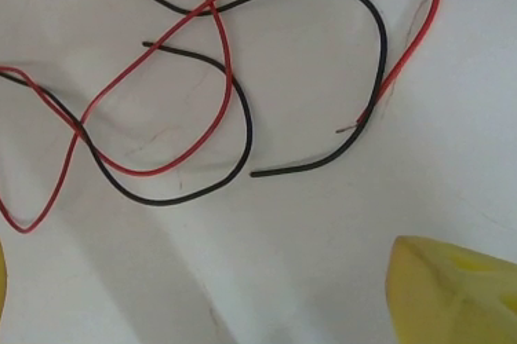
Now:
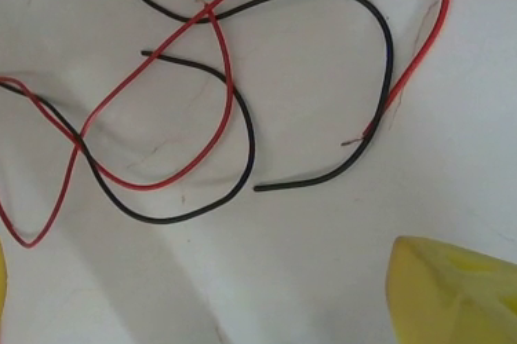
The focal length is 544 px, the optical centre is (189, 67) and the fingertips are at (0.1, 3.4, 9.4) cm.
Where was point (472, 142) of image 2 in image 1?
[460, 129]
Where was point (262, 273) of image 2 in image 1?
[257, 255]
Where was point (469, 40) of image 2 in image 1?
[458, 33]
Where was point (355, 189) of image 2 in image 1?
[348, 174]
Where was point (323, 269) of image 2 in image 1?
[316, 251]
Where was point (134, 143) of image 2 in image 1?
[133, 131]
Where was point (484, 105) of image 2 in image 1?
[472, 94]
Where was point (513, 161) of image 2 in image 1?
[499, 148]
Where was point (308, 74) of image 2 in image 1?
[304, 65]
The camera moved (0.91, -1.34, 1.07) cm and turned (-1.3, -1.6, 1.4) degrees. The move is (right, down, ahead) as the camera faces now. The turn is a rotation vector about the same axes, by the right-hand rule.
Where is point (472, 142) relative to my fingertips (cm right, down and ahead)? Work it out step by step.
In image 1: (460, 129)
Lens distortion: small
Corrected for the turn = (460, 129) rotated by (1.3, 1.6, -1.4) degrees = (480, 110)
Parallax in y = 110 - 142 = -32 px
Pixels from centre = 110 - 67 = 43 px
Depth = (focal length · move down - pixels from centre · move ahead) / parallax = (544 · (-1.34) - 43 · 1.07) / (-32) = (-728.96 - 46.01) / (-32) = -774.97 / (-32) = 24.2 cm
Right of the camera = (x - centre x) · depth / focal length = (472 - 189) · 24.2 / 544 = 12.6 cm
Down from the camera = (y - centre y) · depth / focal length = (142 - 67) · 24.2 / 544 = 3.3 cm
Offset = (right, down, depth) - fingertips = (12.6, 3.3, 24.2) - (0.1, 3.4, 9.4) = (12.5, -0.1, 14.8) cm
Would the fingertips close on that exact spot? no
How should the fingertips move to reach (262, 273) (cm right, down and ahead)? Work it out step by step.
In image 1: (257, 255)
Lens distortion: small
Corrected for the turn = (257, 255) rotated by (1.3, 1.6, -1.4) degrees = (276, 240)
Parallax in y = 240 - 273 = -33 px
Pixels from centre = 240 - 67 = 173 px
Depth = (focal length · move down - pixels from centre · move ahead) / parallax = (544 · (-1.34) - 173 · 1.07) / (-33) = (-728.96 - 185.11) / (-33) = -914.07 / (-33) = 27.7 cm
Right of the camera = (x - centre x) · depth / focal length = (262 - 189) · 27.7 / 544 = 3.7 cm
Down from the camera = (y - centre y) · depth / focal length = (273 - 67) · 27.7 / 544 = 10.5 cm
Offset = (right, down, depth) - fingertips = (3.7, 10.5, 27.7) - (0.1, 3.4, 9.4) = (3.6, 7.1, 18.3) cm
Would the fingertips close on that exact spot? no
